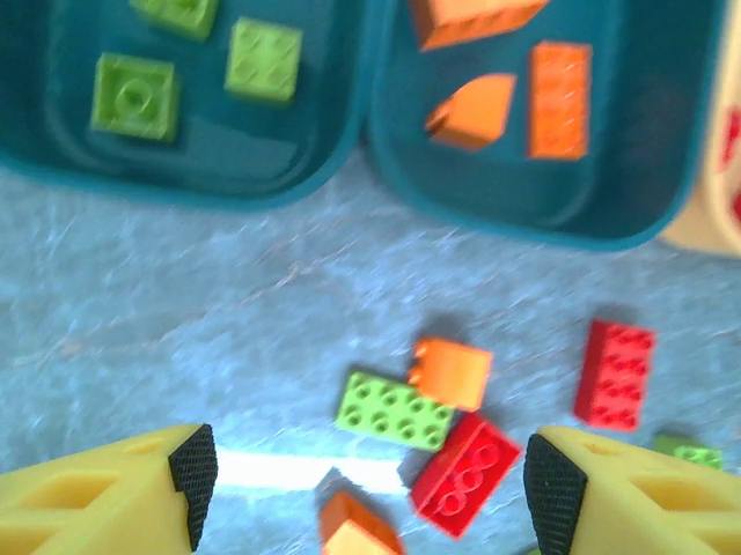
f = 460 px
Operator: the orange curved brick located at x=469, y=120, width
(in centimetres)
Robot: 3.3 centimetres
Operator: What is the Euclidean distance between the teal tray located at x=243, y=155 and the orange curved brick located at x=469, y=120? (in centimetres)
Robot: 11.9 centimetres
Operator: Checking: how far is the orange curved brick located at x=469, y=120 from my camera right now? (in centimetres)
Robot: 23.0 centimetres
